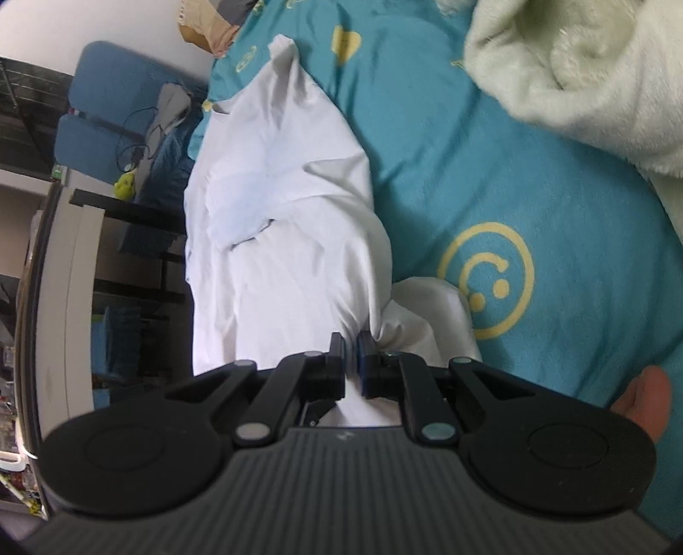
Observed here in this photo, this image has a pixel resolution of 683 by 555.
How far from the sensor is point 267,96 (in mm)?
409

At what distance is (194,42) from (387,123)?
1.022 meters

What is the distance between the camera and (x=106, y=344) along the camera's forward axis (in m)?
1.395

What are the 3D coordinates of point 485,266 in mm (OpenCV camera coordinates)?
(96, 1, 206)

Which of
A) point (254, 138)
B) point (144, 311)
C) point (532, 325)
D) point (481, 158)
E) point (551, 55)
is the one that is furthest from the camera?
point (144, 311)

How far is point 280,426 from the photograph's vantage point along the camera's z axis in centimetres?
6.0

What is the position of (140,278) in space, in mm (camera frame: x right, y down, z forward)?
(-1136, 75, 1483)

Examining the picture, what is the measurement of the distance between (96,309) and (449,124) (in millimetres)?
2086

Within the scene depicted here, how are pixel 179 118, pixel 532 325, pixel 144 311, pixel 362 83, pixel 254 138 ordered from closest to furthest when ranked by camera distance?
pixel 532 325, pixel 362 83, pixel 254 138, pixel 179 118, pixel 144 311

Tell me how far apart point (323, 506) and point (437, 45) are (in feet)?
1.252

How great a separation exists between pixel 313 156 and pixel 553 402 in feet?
1.002

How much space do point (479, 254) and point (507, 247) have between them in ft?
0.070

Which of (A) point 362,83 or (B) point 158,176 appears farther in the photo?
(B) point 158,176

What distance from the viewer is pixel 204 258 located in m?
0.474

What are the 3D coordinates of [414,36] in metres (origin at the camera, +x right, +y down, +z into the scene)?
(0.079, -0.267, 0.294)

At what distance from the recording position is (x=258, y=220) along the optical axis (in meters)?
0.359

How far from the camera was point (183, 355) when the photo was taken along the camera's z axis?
1.541m

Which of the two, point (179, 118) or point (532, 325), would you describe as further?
point (179, 118)

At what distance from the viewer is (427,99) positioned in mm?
267

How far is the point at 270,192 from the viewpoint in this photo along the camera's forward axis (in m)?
0.350

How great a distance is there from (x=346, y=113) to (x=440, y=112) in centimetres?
11.0

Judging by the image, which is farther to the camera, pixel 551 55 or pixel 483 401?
pixel 551 55

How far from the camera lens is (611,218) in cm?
15.9
